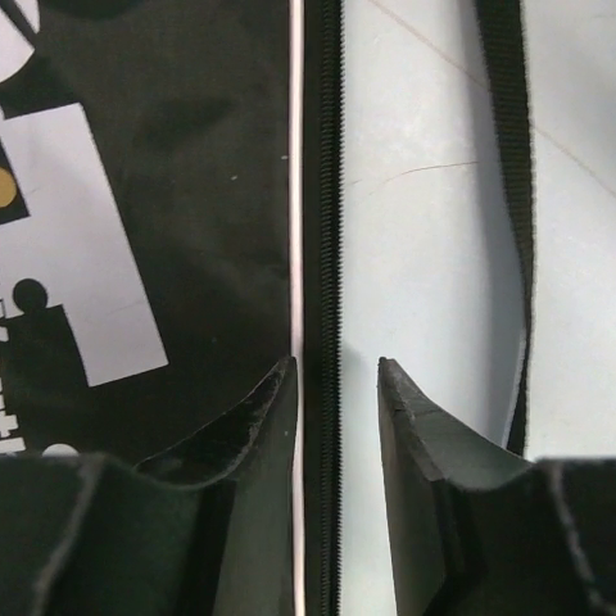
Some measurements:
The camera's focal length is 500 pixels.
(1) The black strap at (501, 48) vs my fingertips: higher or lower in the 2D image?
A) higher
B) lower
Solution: A
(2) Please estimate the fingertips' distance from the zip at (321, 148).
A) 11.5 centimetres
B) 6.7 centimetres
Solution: B
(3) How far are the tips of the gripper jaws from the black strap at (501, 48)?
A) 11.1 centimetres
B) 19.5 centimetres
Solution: A
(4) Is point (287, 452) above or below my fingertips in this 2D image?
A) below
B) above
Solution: A
